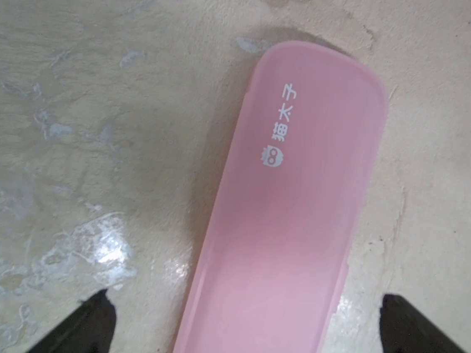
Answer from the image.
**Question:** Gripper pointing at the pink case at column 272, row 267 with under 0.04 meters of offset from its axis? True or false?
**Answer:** true

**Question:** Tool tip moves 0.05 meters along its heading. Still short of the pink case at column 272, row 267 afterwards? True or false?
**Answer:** false

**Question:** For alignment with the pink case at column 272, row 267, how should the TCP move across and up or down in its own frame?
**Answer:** 0.010 meters to the right, then 0.022 meters down

